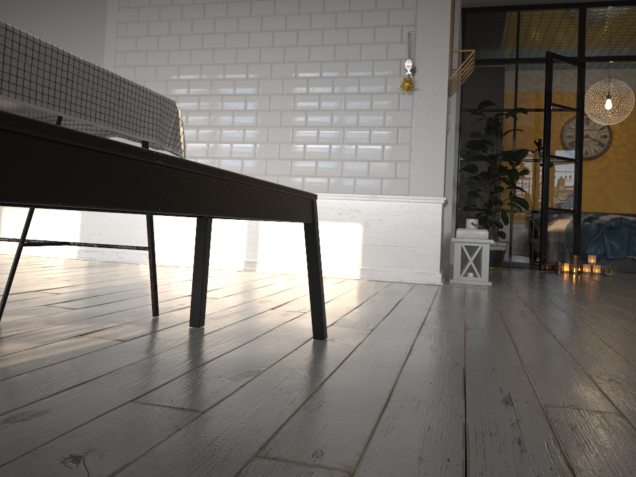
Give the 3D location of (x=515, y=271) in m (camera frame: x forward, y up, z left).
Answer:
(5.79, -0.33, -1.99)

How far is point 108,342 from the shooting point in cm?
164

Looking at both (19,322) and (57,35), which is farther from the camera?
(57,35)

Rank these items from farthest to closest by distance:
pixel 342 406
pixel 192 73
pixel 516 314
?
pixel 192 73, pixel 516 314, pixel 342 406

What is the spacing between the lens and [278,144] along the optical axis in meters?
4.18

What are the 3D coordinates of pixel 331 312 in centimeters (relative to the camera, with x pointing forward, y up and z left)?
(242, -31, -6)

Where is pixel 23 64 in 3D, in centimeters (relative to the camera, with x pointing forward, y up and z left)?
(133, 41, 69)

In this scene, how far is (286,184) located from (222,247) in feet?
2.24

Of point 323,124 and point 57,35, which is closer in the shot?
point 323,124

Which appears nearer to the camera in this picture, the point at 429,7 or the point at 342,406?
the point at 342,406

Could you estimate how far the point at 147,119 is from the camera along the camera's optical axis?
1.86m

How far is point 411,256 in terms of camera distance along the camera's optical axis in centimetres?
397

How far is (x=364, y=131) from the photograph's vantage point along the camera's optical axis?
4.02m

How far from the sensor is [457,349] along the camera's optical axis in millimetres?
1778

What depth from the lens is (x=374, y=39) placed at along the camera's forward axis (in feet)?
13.1

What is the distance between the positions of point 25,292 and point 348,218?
2.17 meters

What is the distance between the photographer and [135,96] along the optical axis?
1.79 m

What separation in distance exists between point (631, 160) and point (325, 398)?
8836 mm

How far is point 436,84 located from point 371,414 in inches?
125

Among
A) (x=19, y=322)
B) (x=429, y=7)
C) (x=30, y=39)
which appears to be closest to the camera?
(x=30, y=39)

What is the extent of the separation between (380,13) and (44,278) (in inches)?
110

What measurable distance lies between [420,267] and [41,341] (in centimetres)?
277

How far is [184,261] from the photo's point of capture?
438 cm
